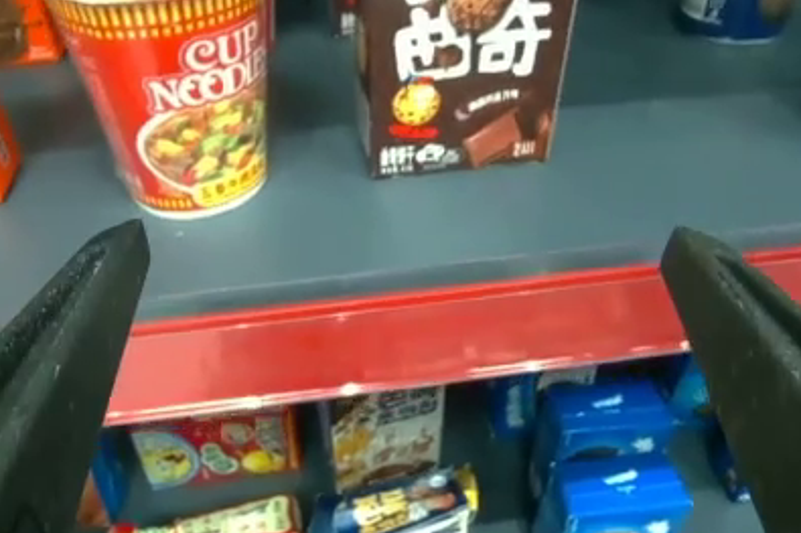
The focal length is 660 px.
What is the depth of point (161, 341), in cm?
24.0
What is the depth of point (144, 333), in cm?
23.9
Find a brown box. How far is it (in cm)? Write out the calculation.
Pixel: (465, 33)
Edge pixels: (357, 44), (568, 44)
Size in the image = 568 - 357 = 211 px
Real size ≈ 9.4 cm
Depth = focal length · real size / size in the image = 660 · 9.4 / 211 = 29.4 cm
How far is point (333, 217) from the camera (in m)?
0.29
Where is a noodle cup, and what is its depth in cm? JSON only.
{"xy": [183, 63], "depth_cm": 24.0}
